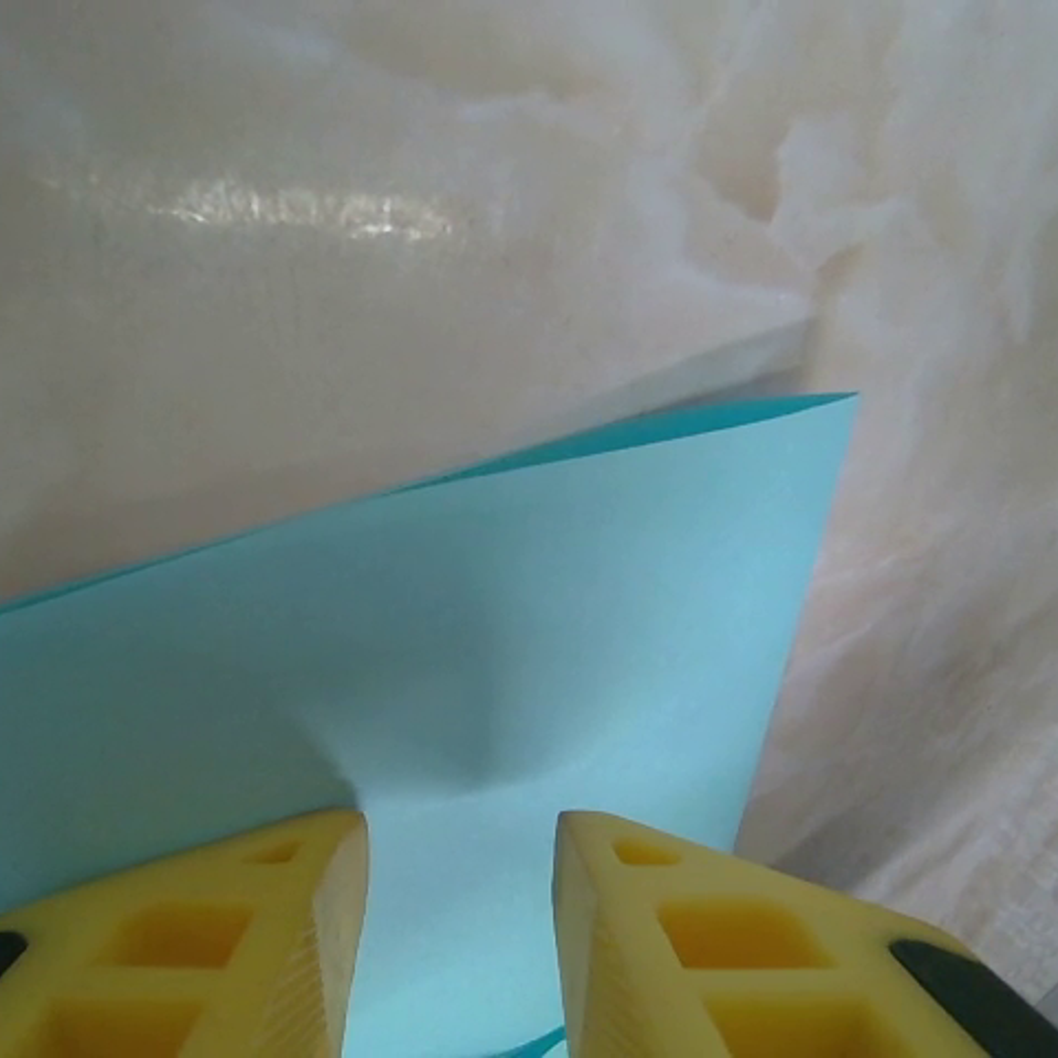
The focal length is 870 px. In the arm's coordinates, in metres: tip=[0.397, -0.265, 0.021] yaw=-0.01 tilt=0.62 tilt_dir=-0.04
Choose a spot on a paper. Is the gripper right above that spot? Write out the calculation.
Paper: pixel (417, 640)
Spot straight below the gripper: (428, 825)
Offset right in the image ≈ -0.002 m
Offset up in the image ≈ 0.025 m
Image right, in the arm's axes = (cos(yaw), sin(yaw)) = (cos(-0.01), sin(-0.01)) = (1.000, -0.010)
Image up, in the arm's axes = (-sin(yaw), cos(yaw)) = (0.010, 1.000)
Move = offset right * image right + offset up * image up = -0.002 * (1.000, -0.010) + 0.025 * (0.010, 1.000) = (-0.002, 0.025) m
Target = tip + move = (0.397, -0.265) + (-0.002, 0.025) = (0.395, -0.240) m
Distance to move = sqrt((-0.002)^2 + 0.025^2) = 0.025 m
Lined up (within 0.02 m)? 0.025 >= 0.02, so no
